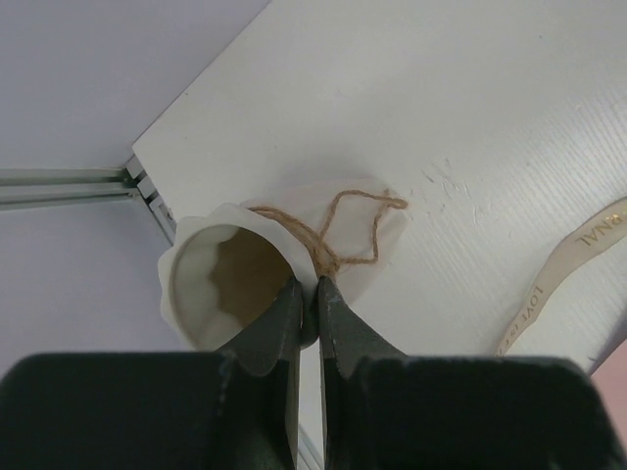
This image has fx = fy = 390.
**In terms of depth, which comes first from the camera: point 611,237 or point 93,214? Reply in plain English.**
Pretty sure it's point 611,237.

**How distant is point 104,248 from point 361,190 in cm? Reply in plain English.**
The distance is about 30.6 cm.

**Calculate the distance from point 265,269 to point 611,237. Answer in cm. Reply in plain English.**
Straight line: 27.5 cm.

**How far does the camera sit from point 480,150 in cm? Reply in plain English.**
Looks like 31.8 cm.

